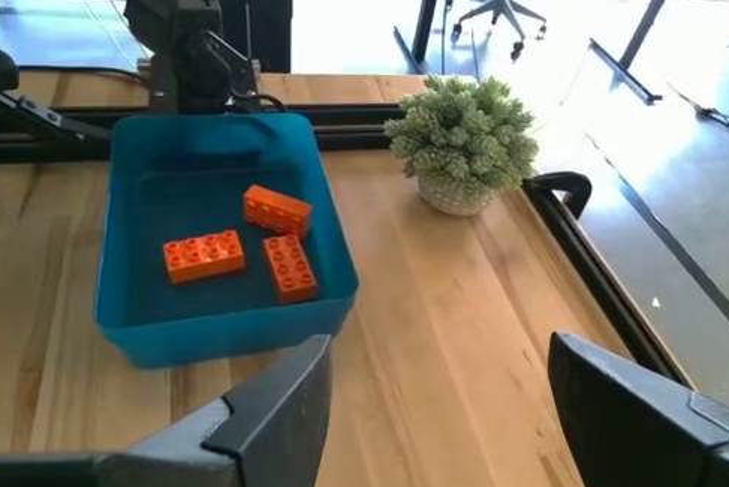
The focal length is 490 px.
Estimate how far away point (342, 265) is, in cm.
41.9
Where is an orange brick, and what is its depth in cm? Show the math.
Location: (205, 255)
Opposite edges: (167, 264), (242, 249)
Apparent size = √((242 − 167)² + (264 − 249)²) = 76 px
Real size ≈ 6.3 cm
Depth = focal length × real size / apparent size = 490 × 6.3 / 76 = 40.6 cm
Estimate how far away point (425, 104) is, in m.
0.478
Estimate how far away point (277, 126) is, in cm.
51.7
